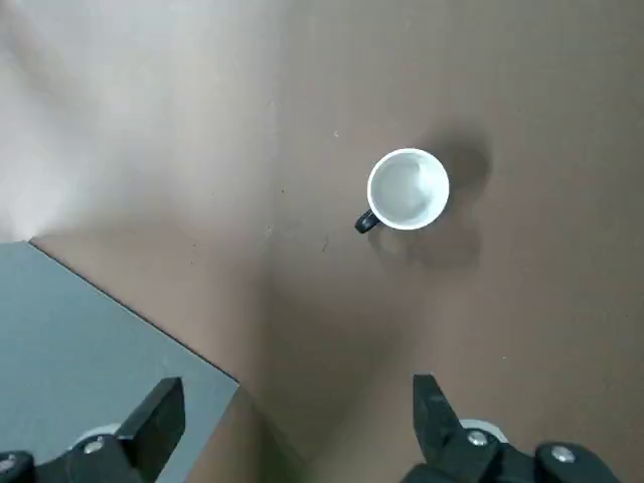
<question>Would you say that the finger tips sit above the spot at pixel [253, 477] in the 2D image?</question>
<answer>Yes.</answer>
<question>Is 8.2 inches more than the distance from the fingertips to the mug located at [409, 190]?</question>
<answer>No.</answer>
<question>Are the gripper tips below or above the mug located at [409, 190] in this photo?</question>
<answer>Below.</answer>
